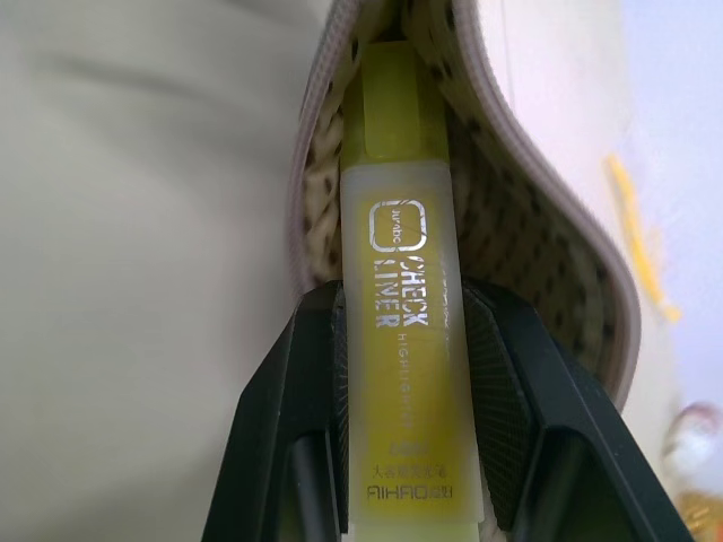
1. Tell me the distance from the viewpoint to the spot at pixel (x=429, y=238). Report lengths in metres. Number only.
0.091
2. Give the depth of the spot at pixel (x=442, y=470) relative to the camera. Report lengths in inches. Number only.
3.2
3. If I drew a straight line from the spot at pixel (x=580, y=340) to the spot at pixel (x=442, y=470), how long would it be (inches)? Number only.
1.7
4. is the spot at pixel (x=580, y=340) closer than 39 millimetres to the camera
nope
